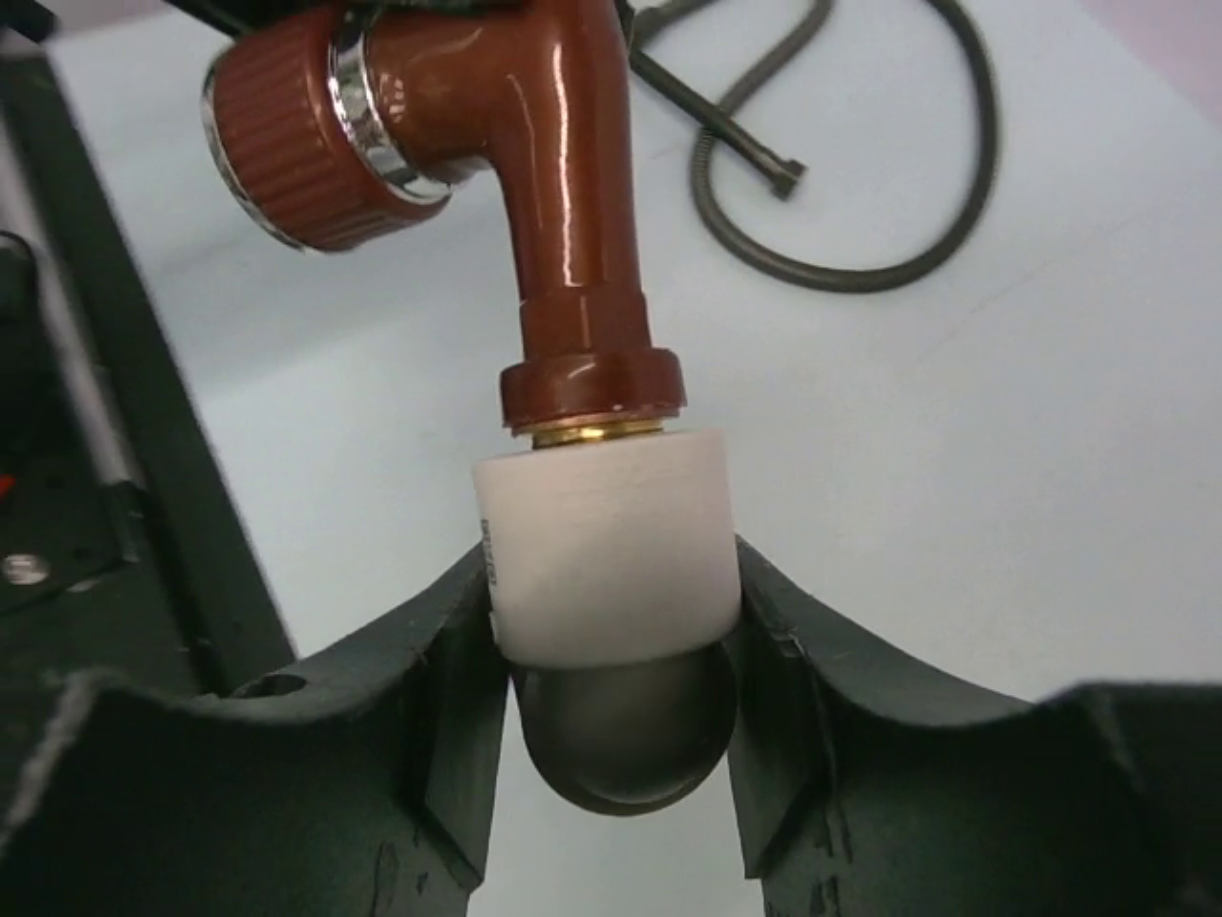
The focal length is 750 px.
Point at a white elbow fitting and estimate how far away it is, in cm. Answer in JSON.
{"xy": [608, 535], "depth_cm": 9.9}
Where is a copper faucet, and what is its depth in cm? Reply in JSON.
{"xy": [350, 119], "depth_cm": 11.4}
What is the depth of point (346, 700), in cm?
6.9
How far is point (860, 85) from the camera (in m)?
0.518
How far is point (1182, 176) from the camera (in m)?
0.515
